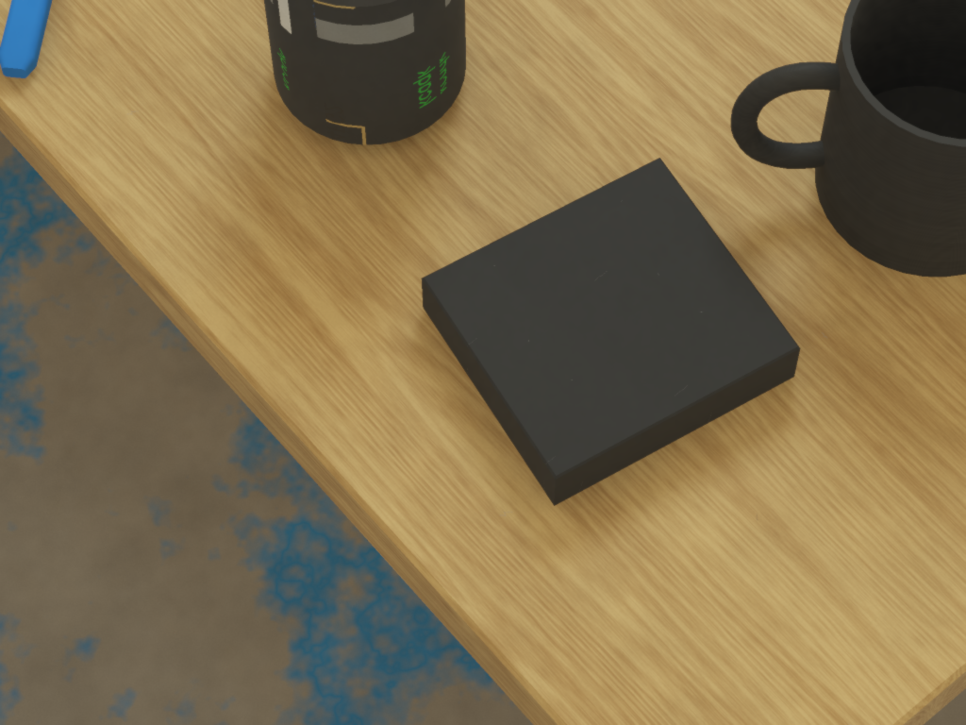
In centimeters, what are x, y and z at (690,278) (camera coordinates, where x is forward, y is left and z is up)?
(95.7, -7.6, 3.1)

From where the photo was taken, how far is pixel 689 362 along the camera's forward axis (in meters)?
0.940

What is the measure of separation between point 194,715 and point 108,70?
63.1cm

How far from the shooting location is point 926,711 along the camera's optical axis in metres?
0.914

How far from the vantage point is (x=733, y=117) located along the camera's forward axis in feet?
3.136

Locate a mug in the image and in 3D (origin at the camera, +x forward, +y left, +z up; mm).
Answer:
[872,150], at (932, -140, 76)

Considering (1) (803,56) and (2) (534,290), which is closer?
(2) (534,290)

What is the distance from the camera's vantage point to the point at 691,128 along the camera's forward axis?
1.016 m

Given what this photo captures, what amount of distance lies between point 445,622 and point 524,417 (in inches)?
3.19

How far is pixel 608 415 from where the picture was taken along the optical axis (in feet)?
3.051

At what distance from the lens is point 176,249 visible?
0.991 m

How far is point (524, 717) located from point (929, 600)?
672mm

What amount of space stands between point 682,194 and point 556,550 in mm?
145

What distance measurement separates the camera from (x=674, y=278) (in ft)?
3.139

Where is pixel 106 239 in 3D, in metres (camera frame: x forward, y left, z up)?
(1.014, 0.147, 0.048)

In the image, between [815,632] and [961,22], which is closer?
[815,632]

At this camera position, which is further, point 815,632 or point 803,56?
point 803,56

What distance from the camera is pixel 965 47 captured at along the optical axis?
99.4 cm
